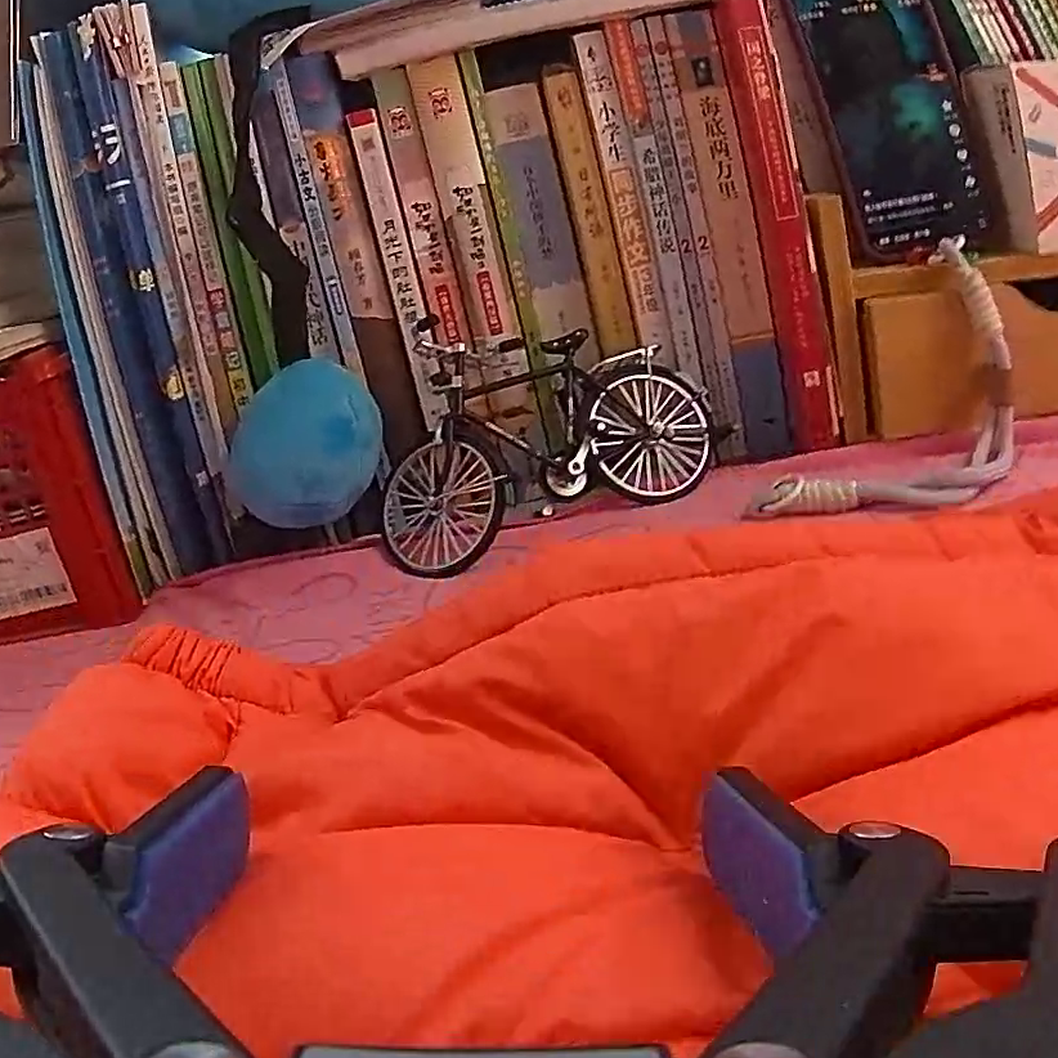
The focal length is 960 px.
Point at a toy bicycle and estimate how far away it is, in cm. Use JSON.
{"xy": [631, 420], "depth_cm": 44.2}
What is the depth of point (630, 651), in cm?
17.2
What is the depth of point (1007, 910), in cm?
8.2
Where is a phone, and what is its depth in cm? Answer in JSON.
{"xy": [860, 13], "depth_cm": 39.3}
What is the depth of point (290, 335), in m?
0.421
